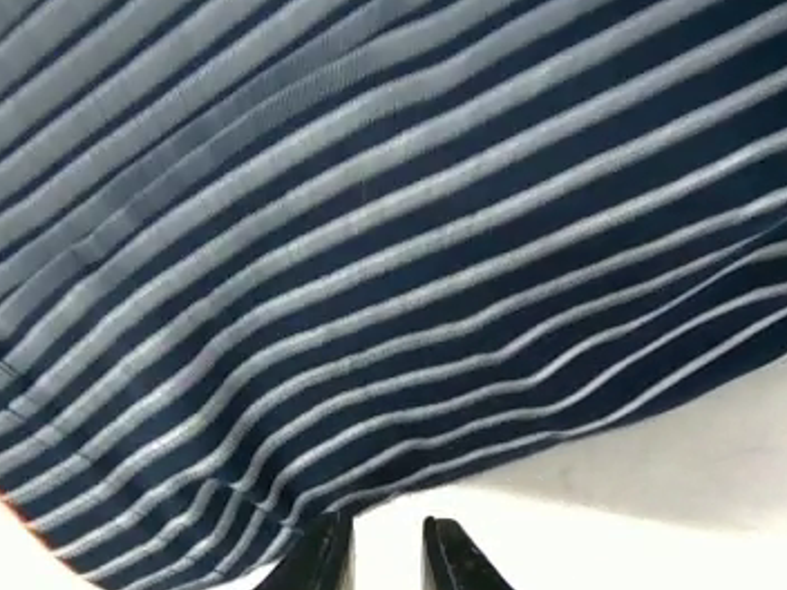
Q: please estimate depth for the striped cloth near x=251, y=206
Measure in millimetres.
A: 128
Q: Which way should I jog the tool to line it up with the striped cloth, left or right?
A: left
